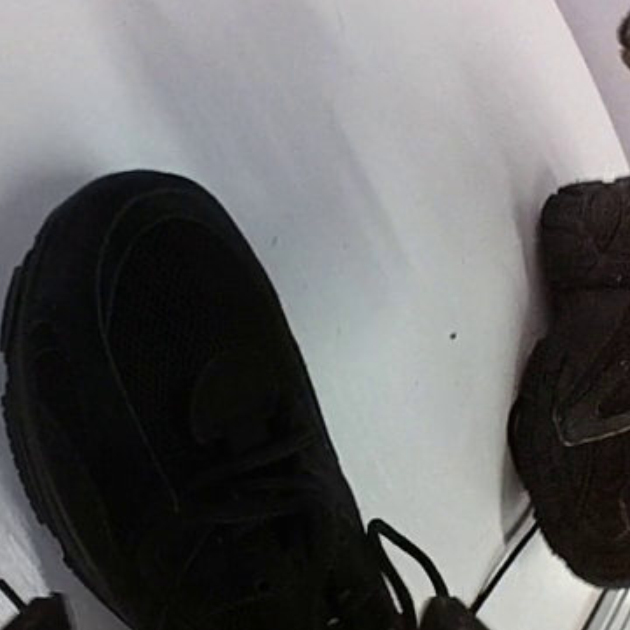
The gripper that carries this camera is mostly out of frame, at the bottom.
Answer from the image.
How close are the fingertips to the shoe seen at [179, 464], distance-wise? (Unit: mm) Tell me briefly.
Estimated at 60 millimeters.

